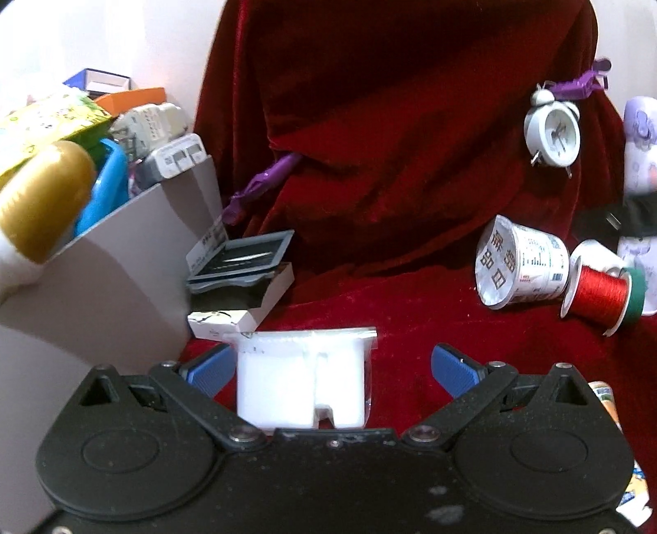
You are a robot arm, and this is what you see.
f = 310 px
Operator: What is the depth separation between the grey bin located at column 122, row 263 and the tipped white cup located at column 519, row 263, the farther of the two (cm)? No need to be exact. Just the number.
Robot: 4
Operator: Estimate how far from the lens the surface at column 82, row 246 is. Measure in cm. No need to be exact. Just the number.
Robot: 11
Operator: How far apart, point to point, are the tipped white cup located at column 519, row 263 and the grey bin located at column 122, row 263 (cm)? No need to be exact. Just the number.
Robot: 25
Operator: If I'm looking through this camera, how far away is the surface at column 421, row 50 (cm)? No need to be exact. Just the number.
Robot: 16
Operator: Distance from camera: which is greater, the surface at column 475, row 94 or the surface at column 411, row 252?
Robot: surface at column 411, row 252
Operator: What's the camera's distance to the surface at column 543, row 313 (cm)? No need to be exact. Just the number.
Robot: 20
